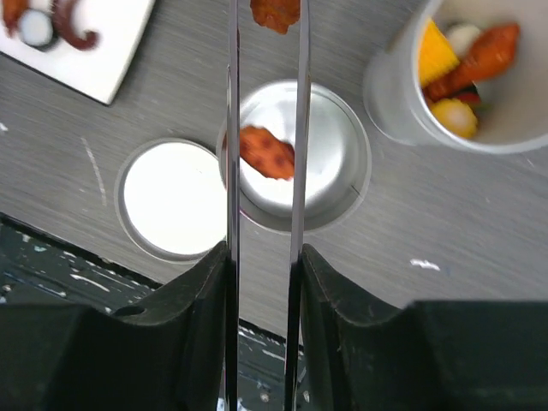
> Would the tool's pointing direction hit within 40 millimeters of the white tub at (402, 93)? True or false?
False
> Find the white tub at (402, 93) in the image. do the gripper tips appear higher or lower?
Lower
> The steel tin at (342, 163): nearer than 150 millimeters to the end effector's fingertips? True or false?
False
